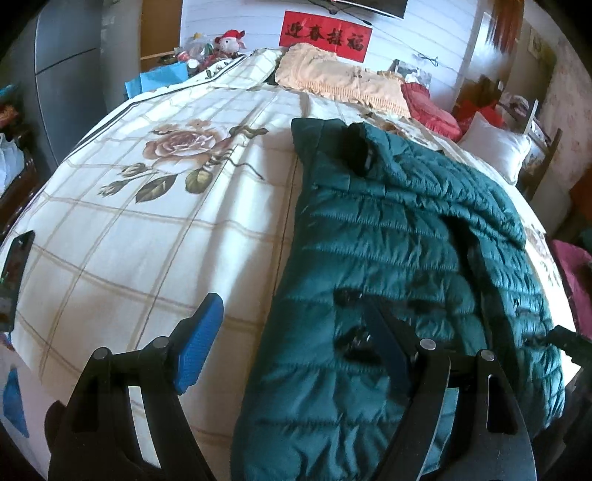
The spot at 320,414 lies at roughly 108 mm from the camera.
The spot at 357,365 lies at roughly 134 mm from the camera.
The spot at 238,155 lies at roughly 319 mm from the camera.
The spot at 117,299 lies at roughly 161 mm from the camera.
